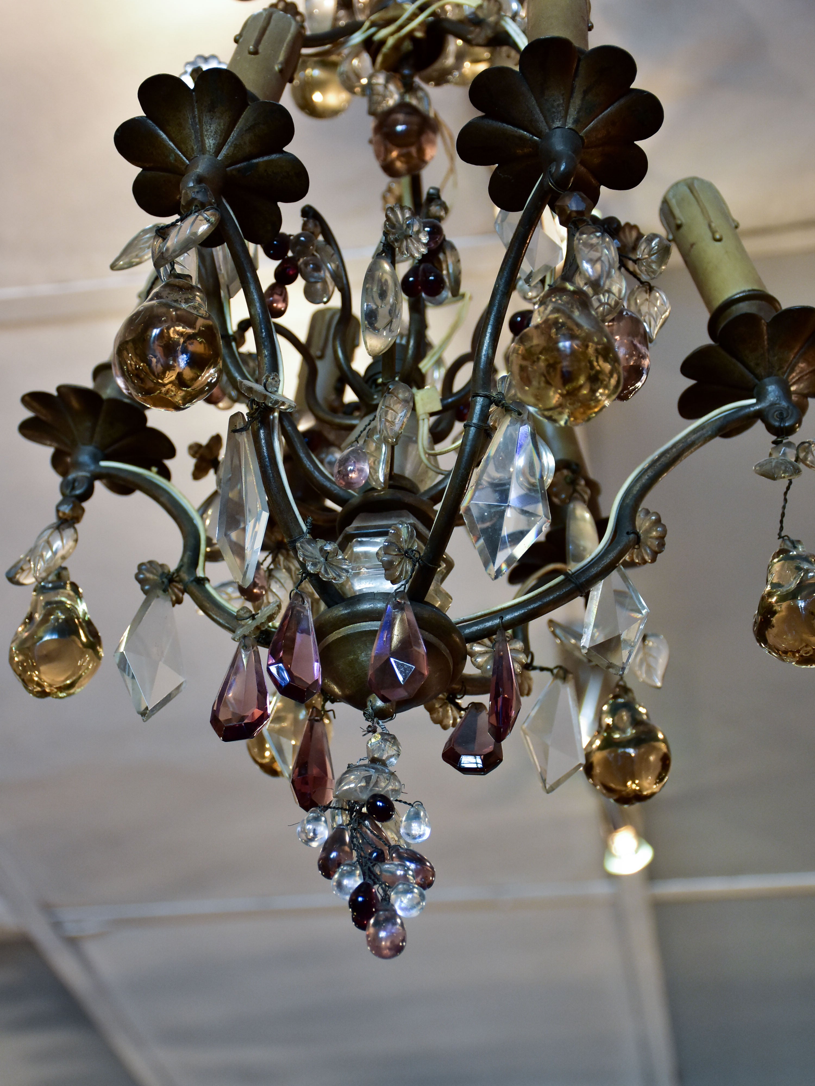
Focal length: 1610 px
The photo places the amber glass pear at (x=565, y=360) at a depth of 59.2 cm.
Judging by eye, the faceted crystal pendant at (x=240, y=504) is 65.7 cm from the camera.
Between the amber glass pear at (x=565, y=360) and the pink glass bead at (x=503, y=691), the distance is 13.2 cm.
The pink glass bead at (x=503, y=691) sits 62.8 cm from the camera.
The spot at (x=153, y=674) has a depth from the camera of 70.8 cm.
